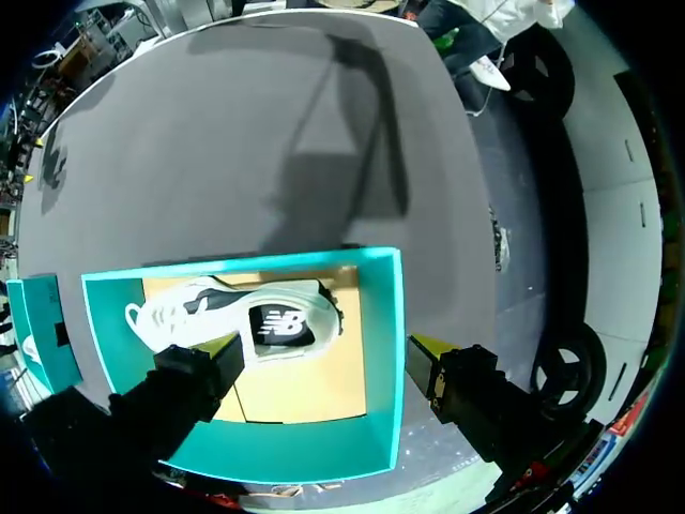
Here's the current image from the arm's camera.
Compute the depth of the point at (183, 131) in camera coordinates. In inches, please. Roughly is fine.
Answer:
approximately 11in
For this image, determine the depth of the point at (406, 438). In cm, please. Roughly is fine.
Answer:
approximately 35cm
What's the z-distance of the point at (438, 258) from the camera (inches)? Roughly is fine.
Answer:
approximately 14in
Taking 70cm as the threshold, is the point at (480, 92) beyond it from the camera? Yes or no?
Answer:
yes
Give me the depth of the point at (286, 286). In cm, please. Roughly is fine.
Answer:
approximately 29cm
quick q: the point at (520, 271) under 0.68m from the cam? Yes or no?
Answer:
no
